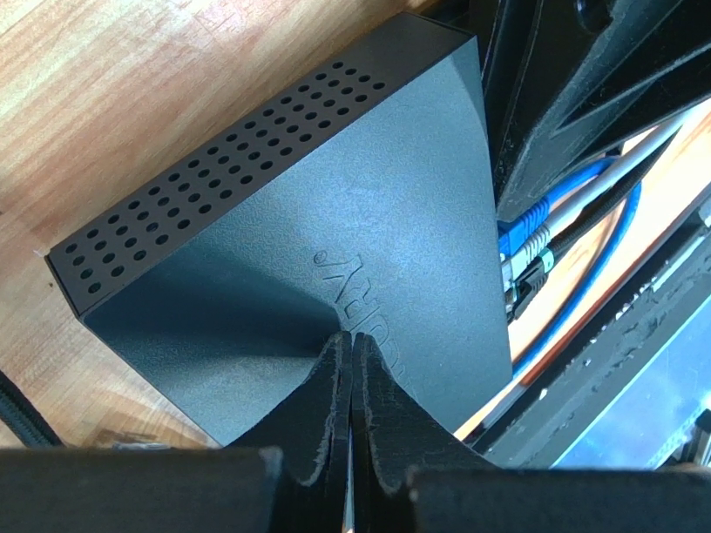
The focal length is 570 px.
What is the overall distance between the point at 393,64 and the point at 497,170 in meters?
0.050

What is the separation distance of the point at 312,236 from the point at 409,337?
0.057m

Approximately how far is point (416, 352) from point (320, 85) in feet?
0.284

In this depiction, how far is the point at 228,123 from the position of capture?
13.3 cm

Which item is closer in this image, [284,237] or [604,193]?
[284,237]

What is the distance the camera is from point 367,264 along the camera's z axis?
0.139 meters

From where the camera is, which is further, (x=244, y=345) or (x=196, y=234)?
(x=244, y=345)

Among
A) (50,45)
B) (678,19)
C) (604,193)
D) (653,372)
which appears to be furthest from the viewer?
(653,372)

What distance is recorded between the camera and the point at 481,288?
0.177 meters

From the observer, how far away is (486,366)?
210 millimetres

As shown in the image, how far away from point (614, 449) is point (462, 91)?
1.731ft

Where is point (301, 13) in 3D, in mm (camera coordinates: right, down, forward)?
(-12, -58, 130)

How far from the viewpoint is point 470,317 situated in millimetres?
183

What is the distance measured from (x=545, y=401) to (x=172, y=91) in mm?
315

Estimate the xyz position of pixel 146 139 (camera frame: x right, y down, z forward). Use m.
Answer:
(-0.046, -0.028, 0.124)

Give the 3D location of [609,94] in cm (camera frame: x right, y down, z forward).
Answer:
(6.1, -4.1, 13.6)

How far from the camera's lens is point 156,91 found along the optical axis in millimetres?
120

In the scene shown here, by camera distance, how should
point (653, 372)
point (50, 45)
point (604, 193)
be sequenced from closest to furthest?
point (50, 45)
point (604, 193)
point (653, 372)

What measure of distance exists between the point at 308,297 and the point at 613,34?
85 mm

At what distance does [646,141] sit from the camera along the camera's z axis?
21.9 centimetres

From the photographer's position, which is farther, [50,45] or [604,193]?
[604,193]

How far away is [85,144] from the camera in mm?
116

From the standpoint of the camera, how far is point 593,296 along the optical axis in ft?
1.070
